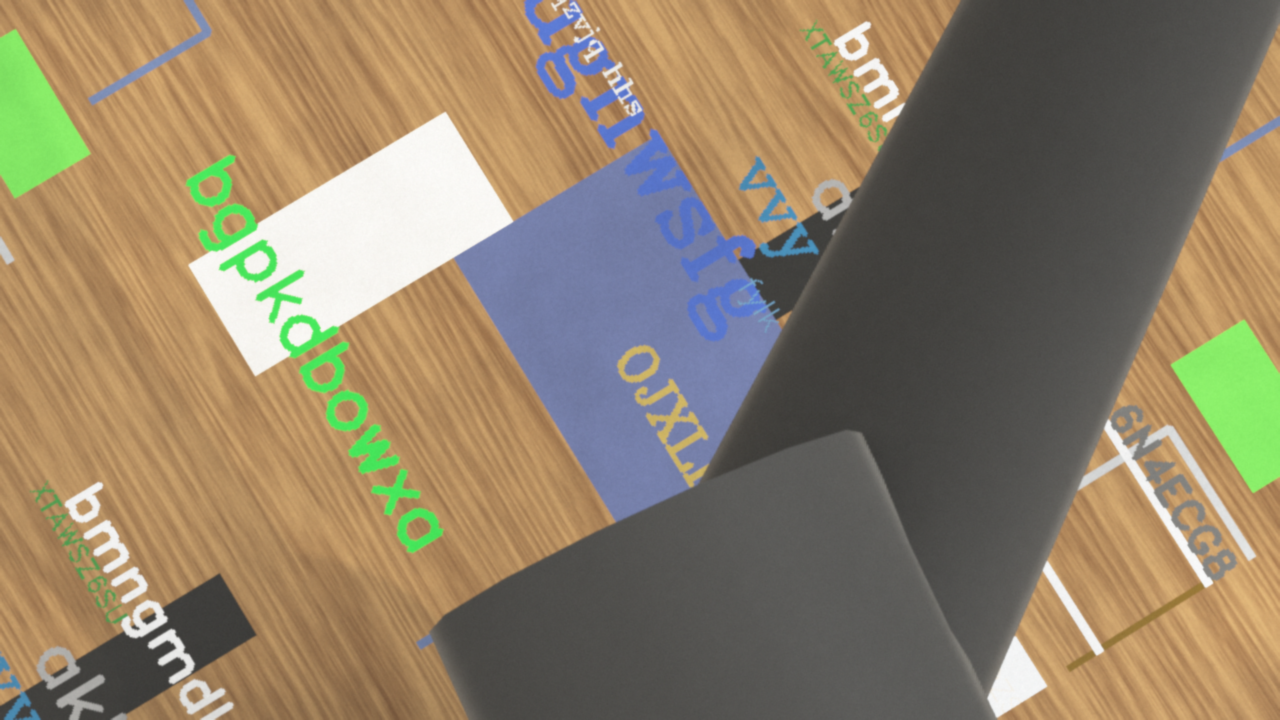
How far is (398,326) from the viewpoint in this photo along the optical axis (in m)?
0.780

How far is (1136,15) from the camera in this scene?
499 millimetres

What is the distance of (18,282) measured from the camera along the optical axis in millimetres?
781

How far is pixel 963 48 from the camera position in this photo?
500mm

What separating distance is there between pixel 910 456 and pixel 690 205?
35.4 centimetres

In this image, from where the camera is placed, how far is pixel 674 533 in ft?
1.314

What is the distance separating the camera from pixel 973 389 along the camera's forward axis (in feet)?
1.457

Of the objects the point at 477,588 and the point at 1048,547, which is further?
the point at 477,588

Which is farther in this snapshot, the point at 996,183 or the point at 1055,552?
the point at 1055,552

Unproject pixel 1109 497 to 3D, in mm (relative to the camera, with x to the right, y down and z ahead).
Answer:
(106, 31, 775)

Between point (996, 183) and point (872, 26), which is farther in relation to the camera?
point (872, 26)

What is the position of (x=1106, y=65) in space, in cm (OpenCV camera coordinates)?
(6.7, -4.2, 49.0)

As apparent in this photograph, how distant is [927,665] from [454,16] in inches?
15.96

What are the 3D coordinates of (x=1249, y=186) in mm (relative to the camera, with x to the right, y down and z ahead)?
(140, -40, 786)

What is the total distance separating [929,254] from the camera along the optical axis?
46.0cm

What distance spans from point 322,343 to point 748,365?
3.81 inches

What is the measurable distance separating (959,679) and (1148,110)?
0.111m

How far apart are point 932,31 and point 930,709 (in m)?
0.403

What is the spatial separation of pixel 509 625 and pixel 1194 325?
0.402 metres

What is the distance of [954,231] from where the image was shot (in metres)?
0.463

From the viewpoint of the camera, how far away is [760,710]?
0.398 metres
